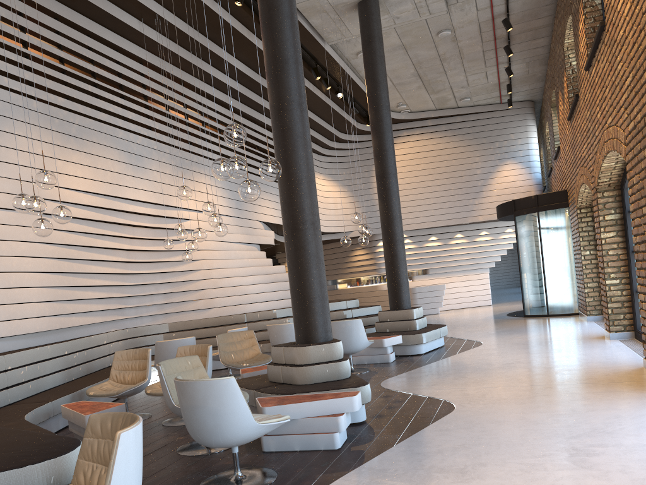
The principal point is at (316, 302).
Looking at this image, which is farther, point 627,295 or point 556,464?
point 627,295

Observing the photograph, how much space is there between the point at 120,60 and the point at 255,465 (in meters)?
7.16

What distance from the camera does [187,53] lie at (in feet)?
31.6

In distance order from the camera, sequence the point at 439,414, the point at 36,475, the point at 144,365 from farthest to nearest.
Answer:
the point at 144,365 > the point at 439,414 > the point at 36,475

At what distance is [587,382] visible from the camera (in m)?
5.58

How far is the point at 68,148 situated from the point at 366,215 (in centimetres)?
1128

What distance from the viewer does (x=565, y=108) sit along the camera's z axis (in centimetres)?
1105

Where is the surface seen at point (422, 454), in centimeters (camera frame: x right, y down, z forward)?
(75, 106, 390)

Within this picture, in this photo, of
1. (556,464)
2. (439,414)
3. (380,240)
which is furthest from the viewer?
(380,240)

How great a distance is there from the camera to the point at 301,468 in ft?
12.8

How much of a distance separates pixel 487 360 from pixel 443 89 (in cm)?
992

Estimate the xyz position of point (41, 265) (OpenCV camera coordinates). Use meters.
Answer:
(-3.35, -0.45, 6.78)

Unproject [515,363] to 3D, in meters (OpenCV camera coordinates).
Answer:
(2.54, 0.78, 7.12)

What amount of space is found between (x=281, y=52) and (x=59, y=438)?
3994 millimetres

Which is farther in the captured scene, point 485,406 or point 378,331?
point 378,331

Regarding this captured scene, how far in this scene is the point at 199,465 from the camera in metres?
4.24

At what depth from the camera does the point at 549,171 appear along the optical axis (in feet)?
52.7

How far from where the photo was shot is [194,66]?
32.6 ft

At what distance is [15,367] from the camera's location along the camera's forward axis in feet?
19.8

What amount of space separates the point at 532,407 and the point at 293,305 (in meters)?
2.38

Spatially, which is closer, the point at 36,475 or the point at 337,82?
the point at 36,475

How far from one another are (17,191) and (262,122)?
7.51m

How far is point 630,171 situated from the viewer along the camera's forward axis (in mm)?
5768
